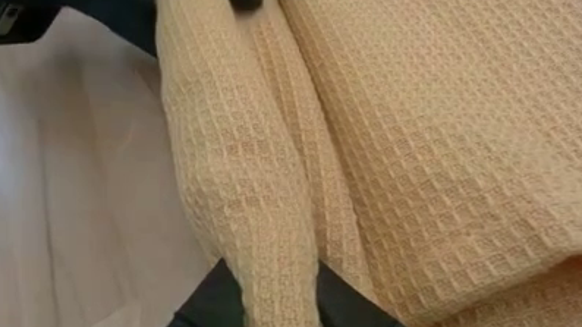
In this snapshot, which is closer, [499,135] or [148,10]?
[499,135]

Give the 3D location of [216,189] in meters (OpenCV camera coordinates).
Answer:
(-0.017, 0.006, 0.104)

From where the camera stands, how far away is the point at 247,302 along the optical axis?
0.081 m

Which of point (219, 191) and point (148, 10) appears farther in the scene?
point (148, 10)

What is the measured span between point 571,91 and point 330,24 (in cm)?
8.0

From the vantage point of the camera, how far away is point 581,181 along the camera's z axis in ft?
0.423

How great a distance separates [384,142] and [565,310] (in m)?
0.061

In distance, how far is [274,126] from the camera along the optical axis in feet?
0.396

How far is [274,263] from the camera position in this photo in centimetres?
8.8

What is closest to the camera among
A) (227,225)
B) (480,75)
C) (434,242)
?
(227,225)

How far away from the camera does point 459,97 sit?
0.499 ft

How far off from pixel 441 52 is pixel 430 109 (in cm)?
2.6

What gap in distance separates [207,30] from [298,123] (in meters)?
0.039

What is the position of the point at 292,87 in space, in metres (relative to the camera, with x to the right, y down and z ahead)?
(0.000, -0.023, 0.152)

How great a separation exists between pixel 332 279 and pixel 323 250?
1.6 centimetres

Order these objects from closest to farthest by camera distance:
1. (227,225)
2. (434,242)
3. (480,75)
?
(227,225) < (434,242) < (480,75)

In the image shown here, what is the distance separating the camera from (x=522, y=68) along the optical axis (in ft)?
0.508

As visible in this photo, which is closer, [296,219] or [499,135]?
[296,219]

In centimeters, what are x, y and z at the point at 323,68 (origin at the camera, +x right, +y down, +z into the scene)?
(1.0, -3.3, 17.0)

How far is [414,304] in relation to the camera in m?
0.117

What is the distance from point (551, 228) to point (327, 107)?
0.073 m

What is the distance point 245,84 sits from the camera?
0.127 metres

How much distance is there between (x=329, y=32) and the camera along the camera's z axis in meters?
0.180
